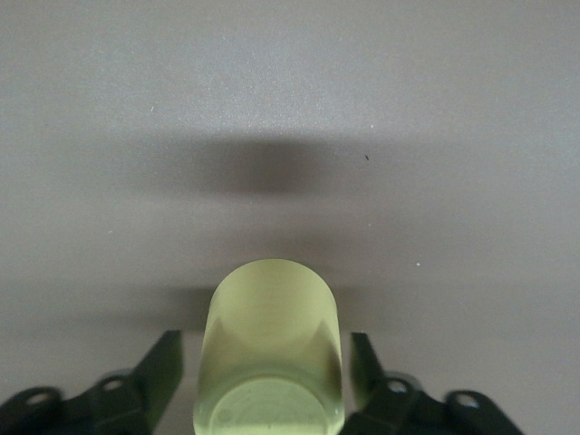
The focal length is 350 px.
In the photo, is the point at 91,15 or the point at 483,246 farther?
the point at 483,246

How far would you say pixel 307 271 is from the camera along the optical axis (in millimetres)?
194

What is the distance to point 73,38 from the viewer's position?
0.17 metres

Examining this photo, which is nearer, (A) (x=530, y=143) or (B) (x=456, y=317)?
(A) (x=530, y=143)

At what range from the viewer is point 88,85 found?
174mm

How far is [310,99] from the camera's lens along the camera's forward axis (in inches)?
7.08

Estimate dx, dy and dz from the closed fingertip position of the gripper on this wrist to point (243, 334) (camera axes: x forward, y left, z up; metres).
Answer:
(-0.026, 0.008, 0.014)

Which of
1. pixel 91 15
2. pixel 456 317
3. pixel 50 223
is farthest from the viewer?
pixel 456 317

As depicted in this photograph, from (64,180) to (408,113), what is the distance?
0.604ft

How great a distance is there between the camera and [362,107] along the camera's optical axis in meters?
0.18

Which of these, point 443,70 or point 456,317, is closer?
point 443,70

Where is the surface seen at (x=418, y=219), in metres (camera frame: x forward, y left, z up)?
(0.195, -0.070, 0.000)

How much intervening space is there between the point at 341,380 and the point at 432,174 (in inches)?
4.61

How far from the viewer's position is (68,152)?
181 mm

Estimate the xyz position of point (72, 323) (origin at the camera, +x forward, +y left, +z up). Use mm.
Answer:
(200, 126, -60)

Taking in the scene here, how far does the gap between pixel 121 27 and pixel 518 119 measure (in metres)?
0.21

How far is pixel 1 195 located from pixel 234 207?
0.12m

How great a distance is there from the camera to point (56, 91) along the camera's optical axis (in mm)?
174

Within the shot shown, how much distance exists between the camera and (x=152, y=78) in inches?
6.88

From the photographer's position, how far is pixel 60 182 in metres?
0.18

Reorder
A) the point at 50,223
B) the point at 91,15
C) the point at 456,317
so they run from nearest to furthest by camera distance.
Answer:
the point at 91,15, the point at 50,223, the point at 456,317

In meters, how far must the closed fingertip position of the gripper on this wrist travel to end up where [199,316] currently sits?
0.06

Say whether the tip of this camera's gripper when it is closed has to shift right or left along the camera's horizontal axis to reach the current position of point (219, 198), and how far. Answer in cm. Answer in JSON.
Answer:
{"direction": "left", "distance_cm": 2.8}

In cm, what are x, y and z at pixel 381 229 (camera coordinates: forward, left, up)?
(19.6, -4.9, -0.6)

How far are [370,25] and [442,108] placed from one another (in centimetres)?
5.6

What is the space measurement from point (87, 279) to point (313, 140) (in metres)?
0.15

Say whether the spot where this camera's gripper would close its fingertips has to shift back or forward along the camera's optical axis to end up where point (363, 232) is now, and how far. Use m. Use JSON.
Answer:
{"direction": "forward", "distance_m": 0.032}
